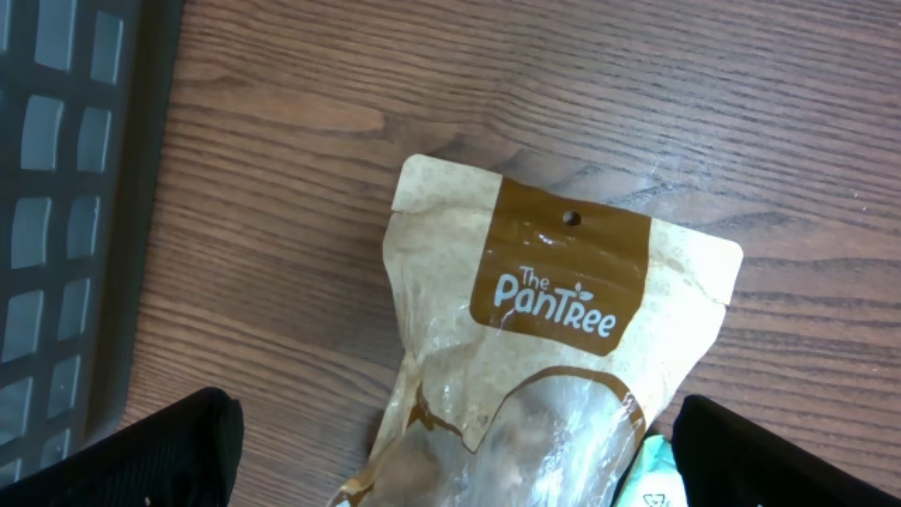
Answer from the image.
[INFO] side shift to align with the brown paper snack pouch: 44 mm right
